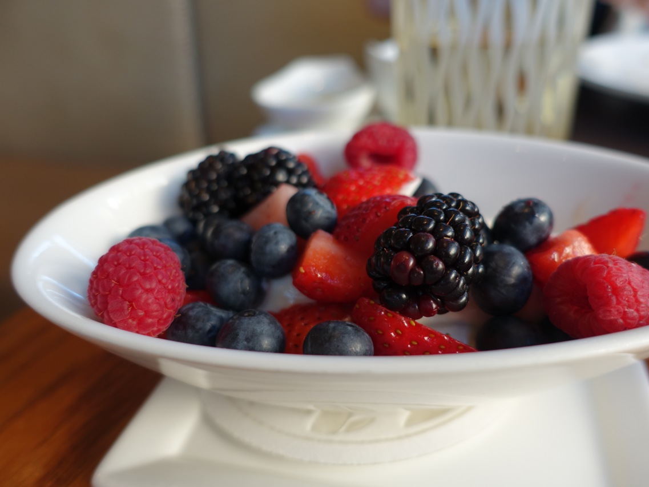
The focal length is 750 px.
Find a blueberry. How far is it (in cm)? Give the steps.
Position in the image: (508, 333)
Opposite edges: (475, 335), (542, 332)
Apparent size = sqrt((542 - 475)^2 + (335 - 332)^2) = 67 px
Real size ≈ 1.5 cm
Depth = focal length * real size / apparent size = 750 * 1.5 / 67 = 16.8 cm
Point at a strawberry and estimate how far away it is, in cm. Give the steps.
Position in the image: (402, 333)
Opposite edges: (352, 315), (475, 350)
Apparent size = sqrt((475 - 352)^2 + (350 - 315)^2) = 128 px
Real size ≈ 2.6 cm
Depth = focal length * real size / apparent size = 750 * 2.6 / 128 = 15.2 cm
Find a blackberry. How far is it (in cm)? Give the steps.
Position in the image: (429, 256)
Opposite edges: (392, 309), (468, 200)
Apparent size = sqrt((468 - 392)^2 + (309 - 200)^2) = 133 px
Real size ≈ 2.7 cm
Depth = focal length * real size / apparent size = 750 * 2.7 / 133 = 15.2 cm
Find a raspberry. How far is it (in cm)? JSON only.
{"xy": [603, 296], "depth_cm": 15.3}
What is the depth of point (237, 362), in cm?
12.9
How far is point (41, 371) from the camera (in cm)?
19.3
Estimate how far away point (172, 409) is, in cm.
17.1
